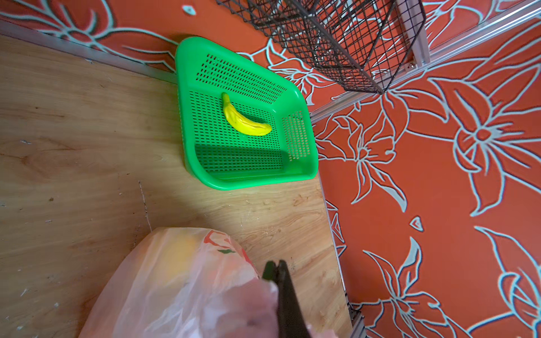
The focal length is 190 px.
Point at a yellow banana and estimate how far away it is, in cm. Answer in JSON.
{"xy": [245, 126], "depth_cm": 45.9}
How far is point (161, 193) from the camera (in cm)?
32.7
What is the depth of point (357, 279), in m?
0.719
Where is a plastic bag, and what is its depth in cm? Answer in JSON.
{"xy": [184, 286], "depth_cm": 20.8}
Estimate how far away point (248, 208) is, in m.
0.454
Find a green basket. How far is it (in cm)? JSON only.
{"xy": [232, 160], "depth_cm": 44.3}
